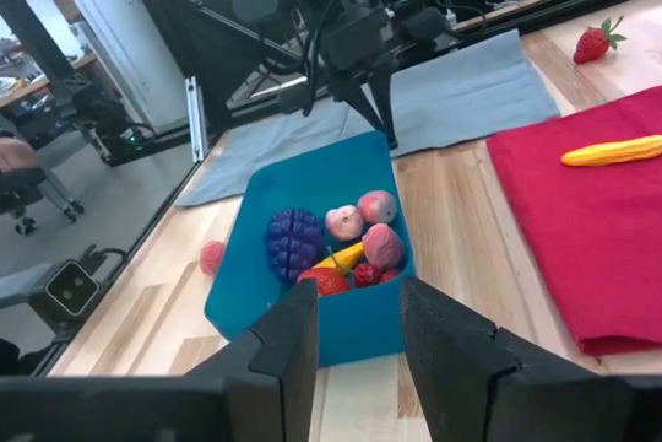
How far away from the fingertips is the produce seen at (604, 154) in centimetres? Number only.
28.3

